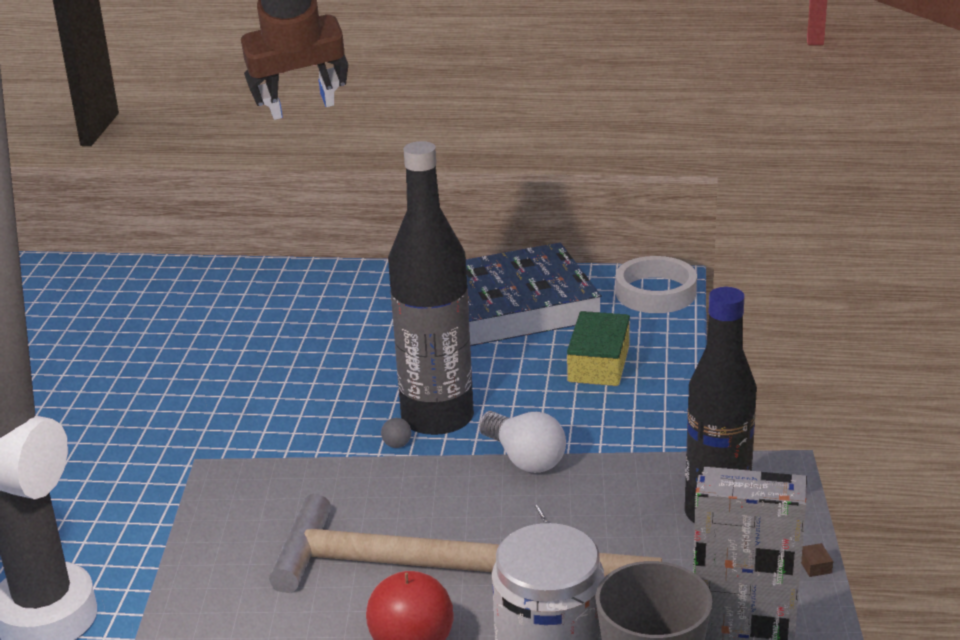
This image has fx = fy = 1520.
Looking at the surface at 386,464 and the surface at 69,589, the one further back is the surface at 386,464.
Between the block located at 816,560 and the surface at 943,152, the object deeper in the scene is the surface at 943,152.
Of the two, the surface at 213,306 and the bulb located at 527,439, the farther is the surface at 213,306.
The depth at the bottle located at 720,397 is 1.3 meters.
Seen from the camera, the surface at 938,220 lies at a depth of 3.5 meters.
